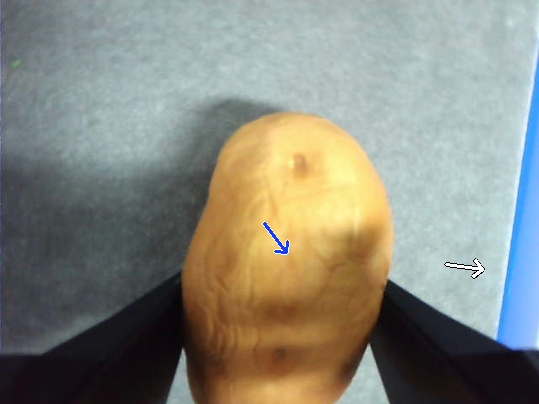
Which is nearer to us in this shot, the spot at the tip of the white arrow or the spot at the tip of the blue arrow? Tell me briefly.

The spot at the tip of the blue arrow is in front.

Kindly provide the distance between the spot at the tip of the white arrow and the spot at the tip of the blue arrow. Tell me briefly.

That's roughly 116 mm.

